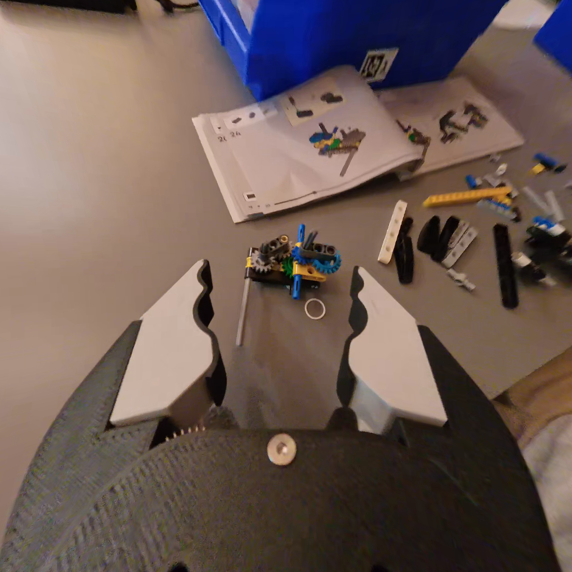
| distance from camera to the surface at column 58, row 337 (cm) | 15.1 |
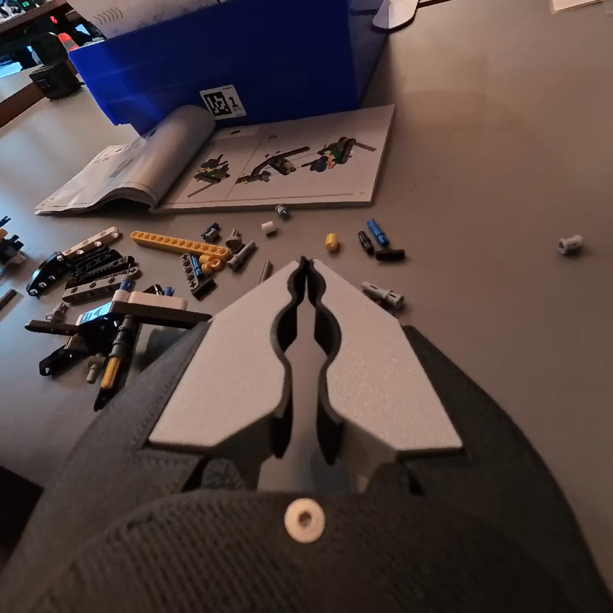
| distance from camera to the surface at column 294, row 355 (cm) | 17.1 |
